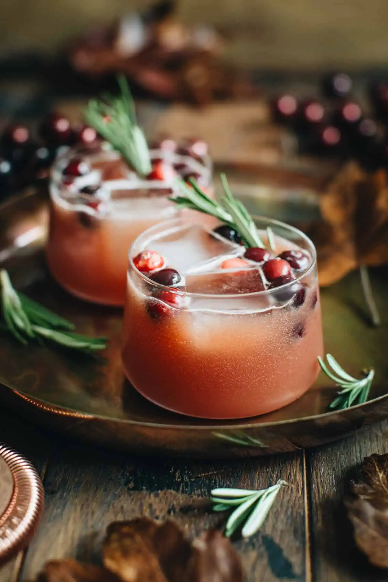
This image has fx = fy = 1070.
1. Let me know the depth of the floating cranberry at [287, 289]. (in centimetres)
47.9cm
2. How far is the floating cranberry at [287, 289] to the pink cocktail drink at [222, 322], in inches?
1.3in
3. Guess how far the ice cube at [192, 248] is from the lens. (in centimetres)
52.4cm
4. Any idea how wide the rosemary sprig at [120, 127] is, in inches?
0.8in
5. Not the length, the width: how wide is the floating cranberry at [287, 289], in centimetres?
1.6cm
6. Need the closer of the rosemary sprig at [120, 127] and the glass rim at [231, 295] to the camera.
the glass rim
